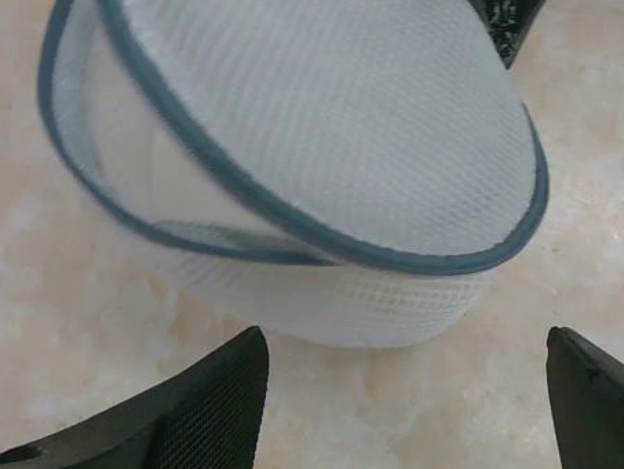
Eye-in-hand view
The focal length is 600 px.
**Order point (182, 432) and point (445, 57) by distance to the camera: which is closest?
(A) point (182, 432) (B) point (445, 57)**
A

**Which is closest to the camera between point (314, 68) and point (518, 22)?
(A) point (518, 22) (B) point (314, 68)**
B

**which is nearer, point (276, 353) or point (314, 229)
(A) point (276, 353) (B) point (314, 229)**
B

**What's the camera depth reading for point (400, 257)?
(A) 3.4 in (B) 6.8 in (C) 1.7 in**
B

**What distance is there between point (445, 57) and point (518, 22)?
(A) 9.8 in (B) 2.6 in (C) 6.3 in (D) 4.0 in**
B

